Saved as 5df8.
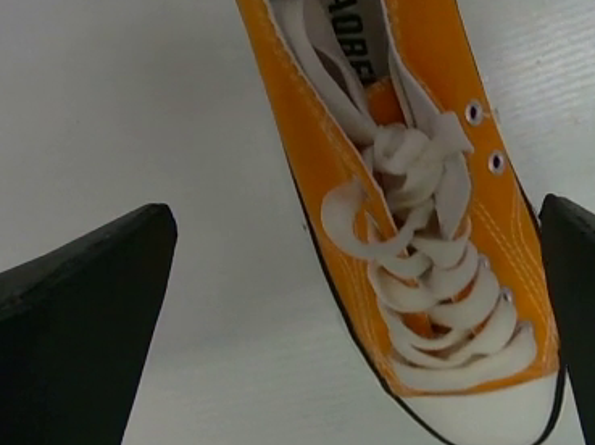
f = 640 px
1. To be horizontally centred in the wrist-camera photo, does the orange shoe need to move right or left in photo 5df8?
Left.
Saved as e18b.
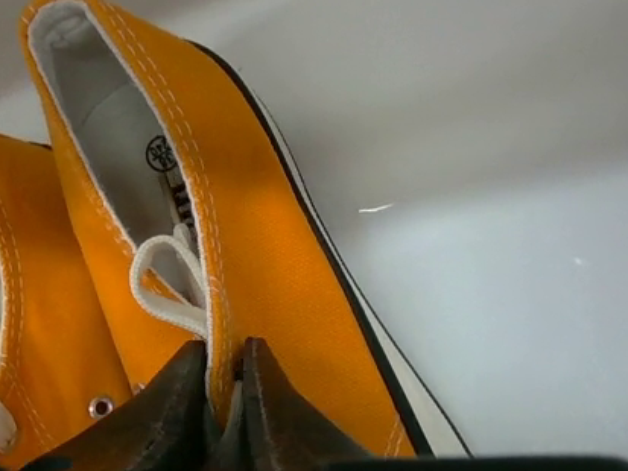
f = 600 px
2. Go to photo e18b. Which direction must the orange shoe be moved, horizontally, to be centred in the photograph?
Right.
